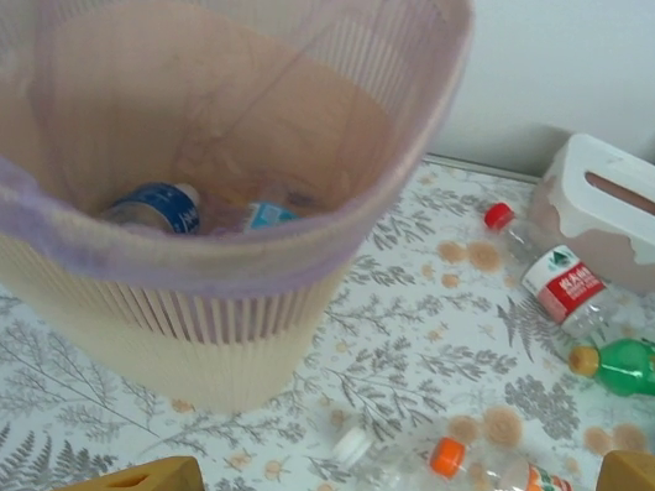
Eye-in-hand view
**Question:** how far is the bin seen at <161, 334> off the gripper centerline, left or right?
**Answer:** 11.0 centimeters left

**Question:** How much do the fingers need to go left or right to get in line with the pink liner seen at <184, 247>?
**Answer:** 6.3 centimeters left

**Question:** Robot, how far up or down in your own frame do you need to shift to line up with the pink liner seen at <184, 247>?
**Answer:** 2.3 centimeters up

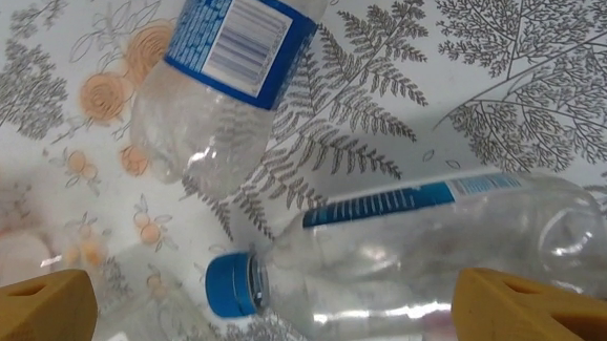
**Question:** how far is the blue-labelled bottle seen at <241, 37> off the gripper centerline, left or right?
**Answer:** 1.2 centimeters left

**Question:** Robot, how far up or down in your own frame do you need to shift to line up with the blue-labelled bottle seen at <241, 37>?
**Answer:** 3.8 centimeters up

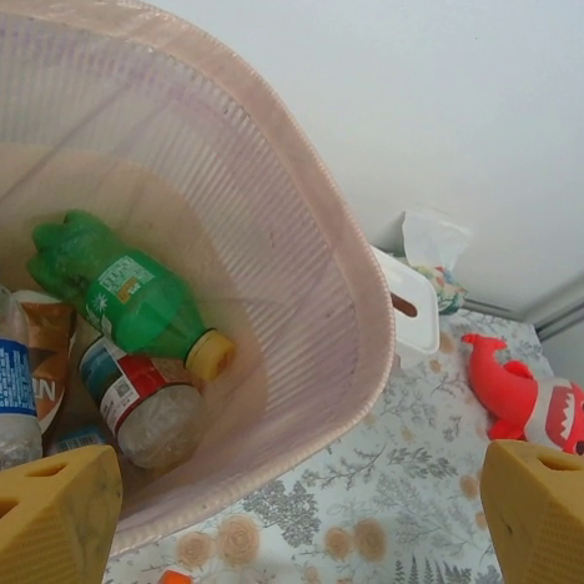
**Question:** how far is the bin seen at <321, 272> off the gripper centerline, left or right?
**Answer:** 1.3 centimeters right

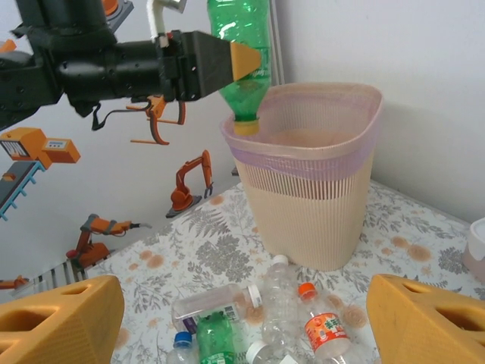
**Question:** how far is the bin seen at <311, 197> off the gripper centerline, left or right?
**Answer:** 10.7 centimeters right

